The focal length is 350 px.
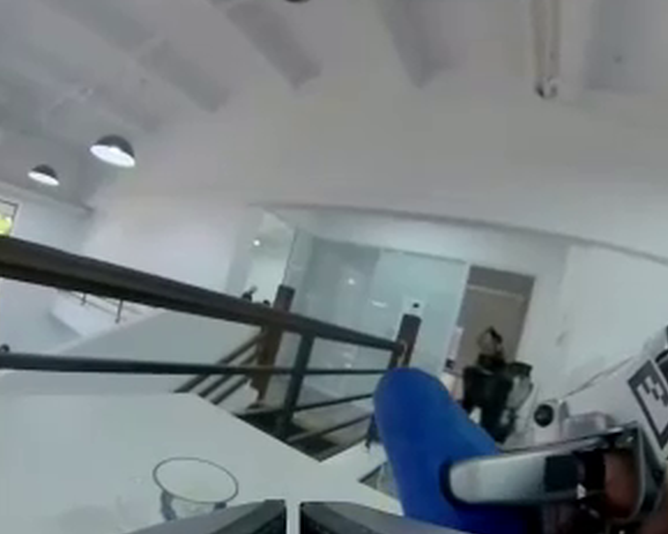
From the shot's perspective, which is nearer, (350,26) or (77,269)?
(77,269)

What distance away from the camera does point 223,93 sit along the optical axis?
454.7cm

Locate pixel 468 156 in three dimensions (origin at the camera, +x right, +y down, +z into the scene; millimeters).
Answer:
(1229, -1038, 3182)

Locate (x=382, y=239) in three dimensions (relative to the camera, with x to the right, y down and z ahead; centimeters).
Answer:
(71.0, -41.2, 518.9)

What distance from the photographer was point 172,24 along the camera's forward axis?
11.032ft

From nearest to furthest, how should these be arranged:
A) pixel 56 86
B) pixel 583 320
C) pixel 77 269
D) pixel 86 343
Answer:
pixel 77 269
pixel 86 343
pixel 583 320
pixel 56 86

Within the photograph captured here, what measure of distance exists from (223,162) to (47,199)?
160.53 inches

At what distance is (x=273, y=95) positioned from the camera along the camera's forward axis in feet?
14.424

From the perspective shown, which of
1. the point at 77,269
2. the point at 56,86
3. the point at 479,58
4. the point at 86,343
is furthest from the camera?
the point at 56,86

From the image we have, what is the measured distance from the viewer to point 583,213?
264.3cm

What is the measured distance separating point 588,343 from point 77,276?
10.364 ft

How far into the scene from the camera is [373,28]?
323.4 cm

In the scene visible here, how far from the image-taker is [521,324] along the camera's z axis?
4470mm

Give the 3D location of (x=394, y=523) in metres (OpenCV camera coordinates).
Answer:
(0.018, 0.069, 0.080)

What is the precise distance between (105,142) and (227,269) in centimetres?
216.3

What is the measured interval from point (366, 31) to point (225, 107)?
2.335 m

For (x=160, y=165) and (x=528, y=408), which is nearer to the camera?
(x=528, y=408)

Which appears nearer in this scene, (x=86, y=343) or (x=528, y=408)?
(x=86, y=343)

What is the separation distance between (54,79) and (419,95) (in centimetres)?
476.8

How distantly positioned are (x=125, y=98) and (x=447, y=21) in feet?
14.047

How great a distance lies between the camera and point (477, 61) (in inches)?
125.68

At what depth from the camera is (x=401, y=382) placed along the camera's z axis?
0.659 ft

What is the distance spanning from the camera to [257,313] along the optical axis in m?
1.172
